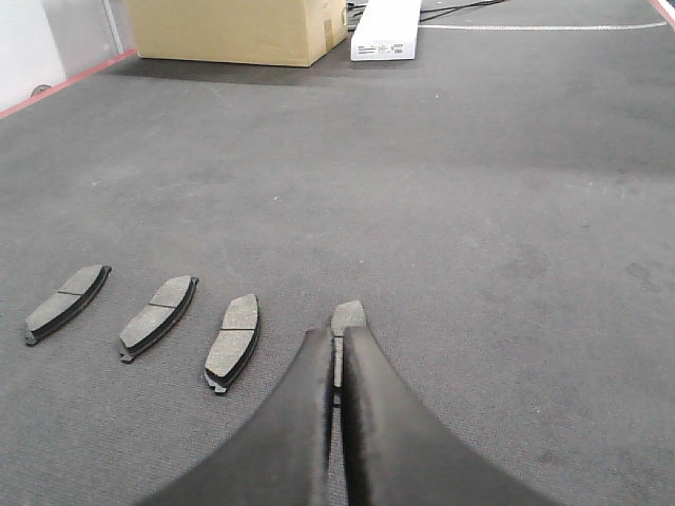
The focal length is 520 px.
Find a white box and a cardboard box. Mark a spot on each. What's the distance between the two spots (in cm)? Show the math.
White box: at (385, 36), depth ≈ 113.3 cm
Cardboard box: at (261, 32), depth ≈ 113.3 cm
Difference across the image ≈ 26.9 cm
Depth difference = 113.3 − 113.3 = 0.0 cm
Straight-line distance = √(difference across the image² + depth difference²) = √(26.9² + 0.0²) = 26.9 cm
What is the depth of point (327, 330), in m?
0.124
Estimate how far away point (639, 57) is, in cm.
103.9
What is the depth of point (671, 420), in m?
0.383
